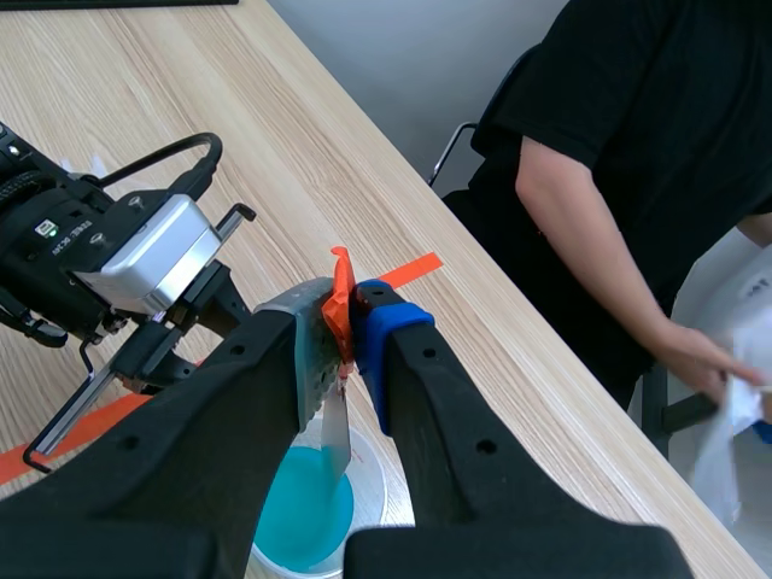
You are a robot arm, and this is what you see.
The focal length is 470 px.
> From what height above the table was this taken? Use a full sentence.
The lens's height over the table is 39.5 centimeters.
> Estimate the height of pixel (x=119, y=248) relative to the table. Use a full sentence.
Measured up from the table, pixel (x=119, y=248) is at 24.0 centimeters.
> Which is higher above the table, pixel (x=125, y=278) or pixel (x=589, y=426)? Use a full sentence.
The one that's higher is pixel (x=125, y=278).
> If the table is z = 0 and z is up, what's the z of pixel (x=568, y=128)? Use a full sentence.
Relative to the table, the height of pixel (x=568, y=128) is 11.1 centimeters.
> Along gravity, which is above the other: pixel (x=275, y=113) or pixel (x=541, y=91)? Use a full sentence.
The one that's higher is pixel (x=541, y=91).
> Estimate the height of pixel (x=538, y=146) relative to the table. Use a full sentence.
Pixel (x=538, y=146) is 7.4 centimeters above the table.
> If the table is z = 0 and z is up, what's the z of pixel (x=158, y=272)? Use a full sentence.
Measured up from the table, pixel (x=158, y=272) is at 23.9 centimeters.
